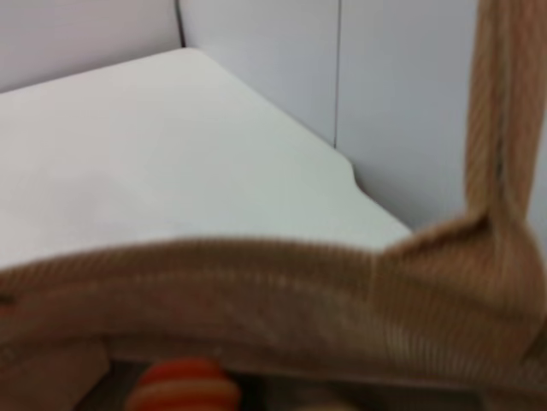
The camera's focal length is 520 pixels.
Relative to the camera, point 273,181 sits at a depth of 49.1 centimeters.
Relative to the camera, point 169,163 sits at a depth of 52.5 centimeters.
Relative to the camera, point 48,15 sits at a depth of 66.9 centimeters.
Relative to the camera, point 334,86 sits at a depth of 49.2 centimeters.
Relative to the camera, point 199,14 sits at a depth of 70.7 centimeters.
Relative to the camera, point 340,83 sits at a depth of 48.0 centimeters.
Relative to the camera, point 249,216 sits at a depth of 45.2 centimeters.
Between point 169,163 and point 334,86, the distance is 18.1 centimeters.
